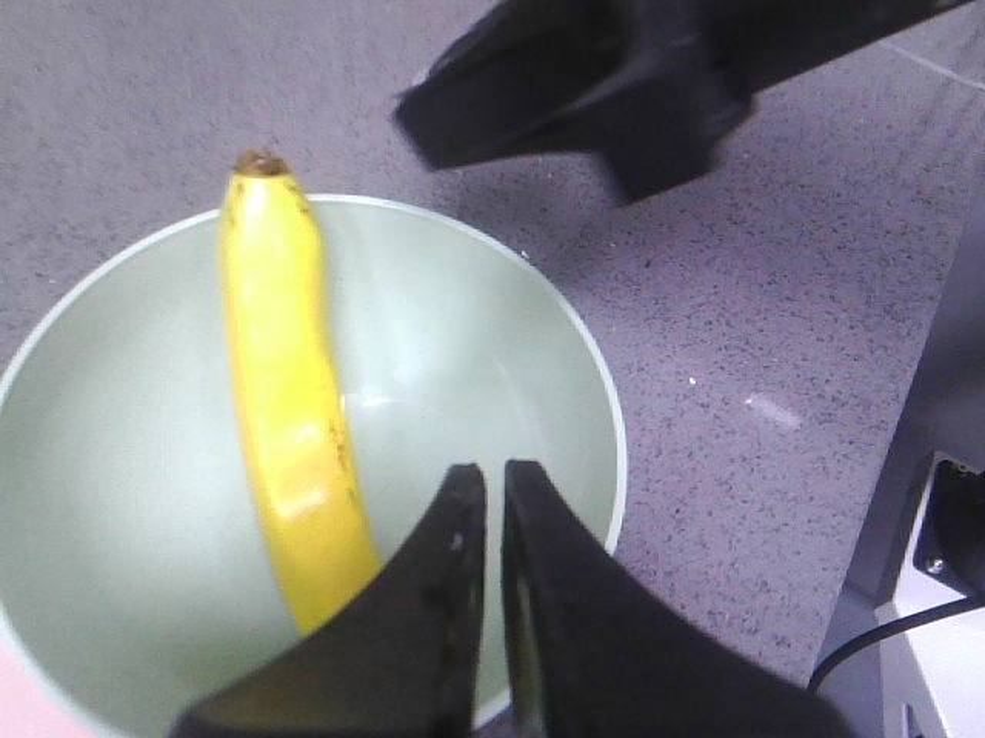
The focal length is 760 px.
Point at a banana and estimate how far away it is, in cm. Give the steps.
Location: (285, 400)
Edge pixels: (234, 400), (337, 382)
Size in pixels = sqrt((337 - 234)^2 + (400 - 382)^2) = 105 px
True size: about 3.6 cm
Depth = focal length * true size / size in pixels = 760 * 3.6 / 105 = 26.1 cm
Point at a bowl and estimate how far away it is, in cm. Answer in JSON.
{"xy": [447, 340], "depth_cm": 32.3}
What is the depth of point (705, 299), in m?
0.410
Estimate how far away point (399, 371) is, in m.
0.333
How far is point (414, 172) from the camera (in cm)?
43.4
